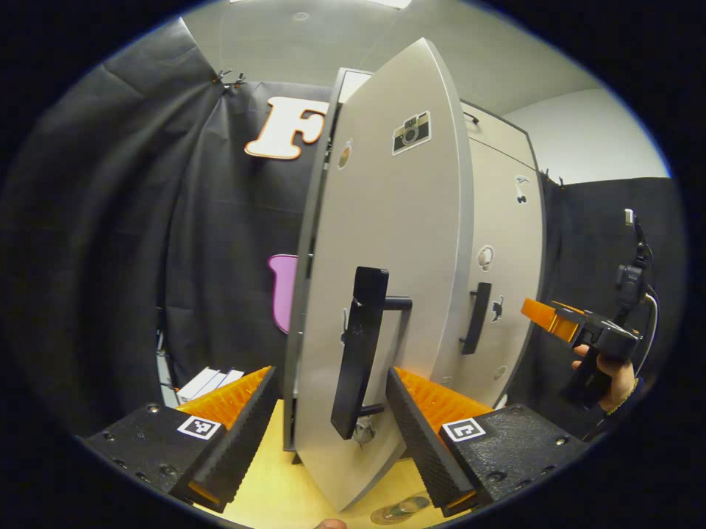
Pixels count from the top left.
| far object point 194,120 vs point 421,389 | point 194,120 |
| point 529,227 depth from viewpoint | 393 millimeters |
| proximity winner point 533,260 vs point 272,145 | point 533,260 |
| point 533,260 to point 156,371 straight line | 1032 millimeters |
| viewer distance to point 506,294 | 382 millimeters |
